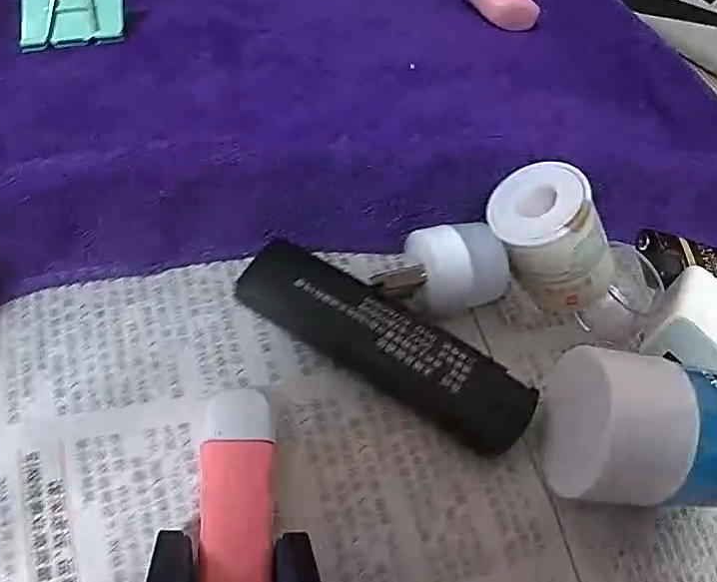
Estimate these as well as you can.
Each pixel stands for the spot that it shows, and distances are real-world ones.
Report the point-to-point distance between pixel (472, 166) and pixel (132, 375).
10.3 centimetres
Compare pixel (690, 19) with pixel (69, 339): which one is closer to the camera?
Pixel (69, 339)
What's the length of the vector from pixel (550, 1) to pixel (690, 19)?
10.6 centimetres
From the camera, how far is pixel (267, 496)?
11.5 centimetres
